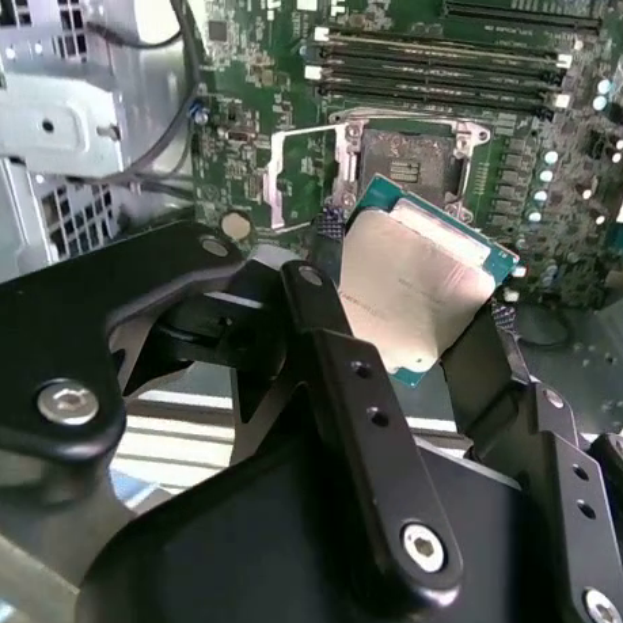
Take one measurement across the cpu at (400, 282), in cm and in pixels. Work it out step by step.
Real span ≈ 4.2 cm
Edges: (342, 246), (468, 324)
Span in pixels = sqrt((468 - 342)^2 + (324 - 246)^2) = 148 px
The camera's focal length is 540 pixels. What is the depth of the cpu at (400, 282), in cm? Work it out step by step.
Depth = focal length * real span / span in pixels = 540 * 4.2 / 148 = 15.3 cm
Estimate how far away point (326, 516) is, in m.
0.069
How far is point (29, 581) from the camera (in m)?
0.058
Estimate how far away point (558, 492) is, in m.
0.085
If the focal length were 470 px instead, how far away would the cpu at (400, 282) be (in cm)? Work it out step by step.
Depth = focal length * real span / span in pixels = 470 * 4.2 / 148 = 13.3 cm
